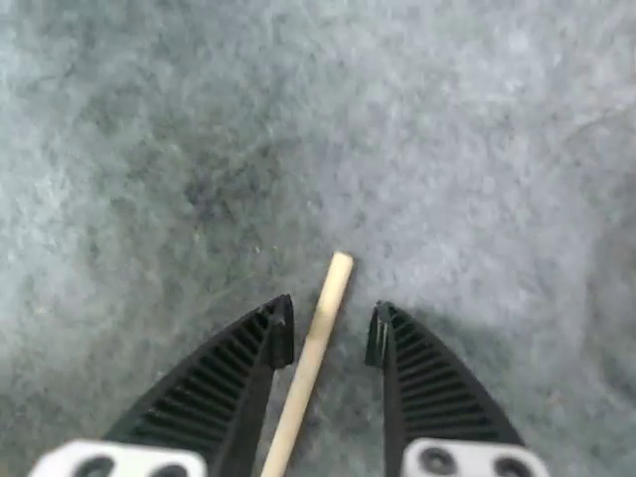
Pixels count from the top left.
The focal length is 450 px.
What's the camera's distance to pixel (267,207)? 12.8 cm.
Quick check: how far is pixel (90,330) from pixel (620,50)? 16.7 cm.
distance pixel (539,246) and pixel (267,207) 7.4 cm.
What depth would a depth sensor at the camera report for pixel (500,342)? 11.8 cm.
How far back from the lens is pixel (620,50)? 11.7 cm.
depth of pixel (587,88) 11.8 cm.
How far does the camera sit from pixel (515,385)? 11.7 cm.
